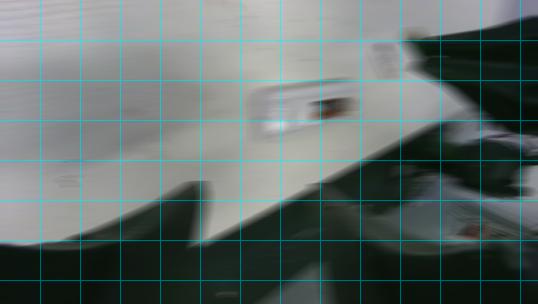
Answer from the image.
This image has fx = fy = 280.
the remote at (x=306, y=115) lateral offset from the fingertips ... 43 millimeters to the right
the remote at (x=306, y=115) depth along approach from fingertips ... 122 millimeters
